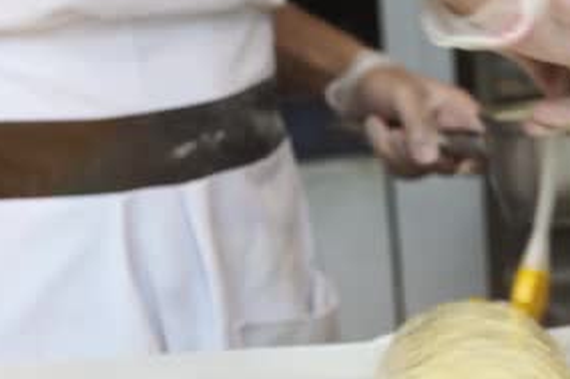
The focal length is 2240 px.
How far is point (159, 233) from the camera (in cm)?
201.3
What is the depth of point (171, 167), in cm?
202.0
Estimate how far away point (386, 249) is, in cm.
316.9
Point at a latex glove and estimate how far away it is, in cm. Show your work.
Pixel: (406, 117)
Endpoints: (342, 77), (480, 165)
Span in pixels = sqrt((480 - 342)^2 + (165 - 77)^2) = 164 px
Physical span: about 15.2 cm
Depth = focal length * physical span / span in pixels = 2240 * 15.2 / 164 = 207.6 cm
